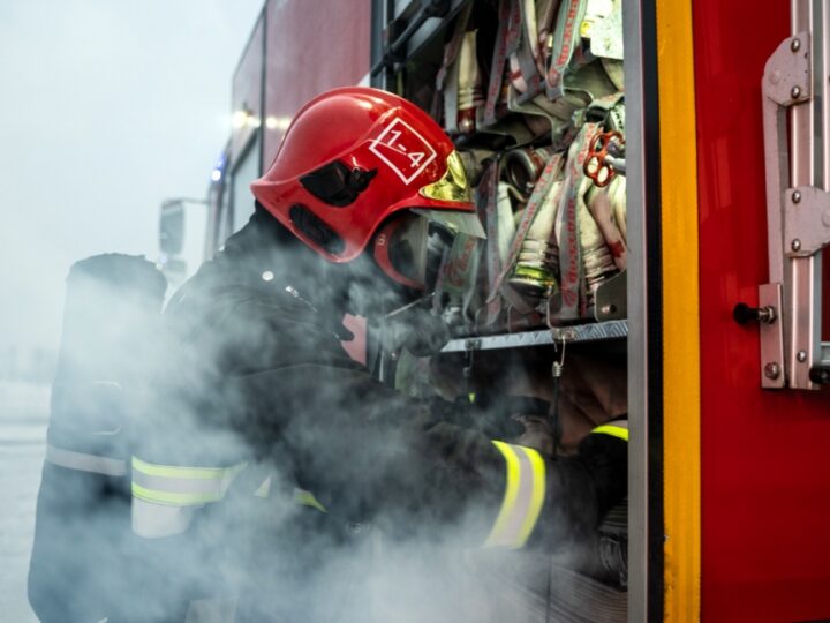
Input: Any idea how wide the firefighter is? Roughly is fine.
Output: ~2 feet.
Input: For the log: distance between the metal bracket at pixel (790, 217) and the firefighter at pixel (321, 411)? Roughly is fine.
Output: ~2 feet.
Input: Is the metal bracket at pixel (790, 217)'s width under 0.1 feet? (yes/no)
Output: No.
Input: Which is closer to where the photo was taken from, the metal bracket at pixel (790, 217) or the red firefighter helmet?
Output: The metal bracket.
